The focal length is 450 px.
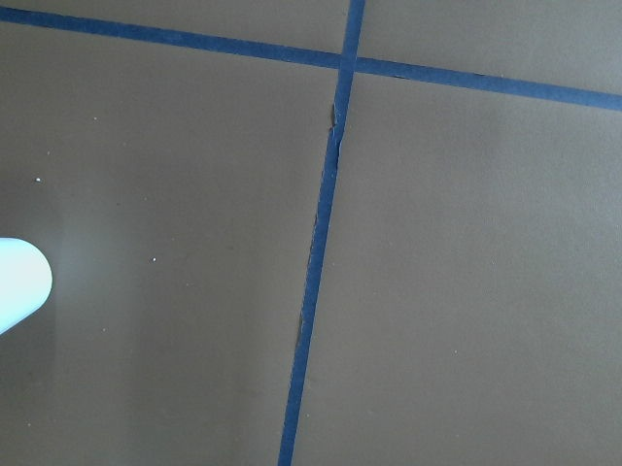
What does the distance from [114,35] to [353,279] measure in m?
0.239

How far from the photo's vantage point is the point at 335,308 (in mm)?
326

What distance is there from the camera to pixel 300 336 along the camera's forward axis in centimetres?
32.9

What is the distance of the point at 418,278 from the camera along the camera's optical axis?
0.323m

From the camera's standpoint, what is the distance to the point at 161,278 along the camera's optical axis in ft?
1.074

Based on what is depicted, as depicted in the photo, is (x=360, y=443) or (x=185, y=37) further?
(x=360, y=443)

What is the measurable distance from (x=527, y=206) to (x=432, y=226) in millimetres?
67

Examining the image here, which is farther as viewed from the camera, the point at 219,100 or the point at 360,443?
the point at 360,443

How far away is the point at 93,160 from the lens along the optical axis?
32.0 centimetres

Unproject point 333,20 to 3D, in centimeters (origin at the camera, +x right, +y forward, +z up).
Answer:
(1.5, 30.6, 14.4)

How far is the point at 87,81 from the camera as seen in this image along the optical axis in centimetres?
31.4

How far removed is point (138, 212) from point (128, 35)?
122mm

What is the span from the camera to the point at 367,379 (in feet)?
1.087

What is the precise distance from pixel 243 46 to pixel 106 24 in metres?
0.096

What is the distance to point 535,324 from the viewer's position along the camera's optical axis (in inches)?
12.76

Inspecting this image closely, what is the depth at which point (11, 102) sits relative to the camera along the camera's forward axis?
0.317 meters

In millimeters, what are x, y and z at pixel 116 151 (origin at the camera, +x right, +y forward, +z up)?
(-139, 319, 57)

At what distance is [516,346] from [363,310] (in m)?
0.114

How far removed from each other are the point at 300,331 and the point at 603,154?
246 millimetres

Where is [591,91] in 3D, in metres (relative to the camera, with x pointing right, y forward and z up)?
(0.191, 0.306, 0.096)
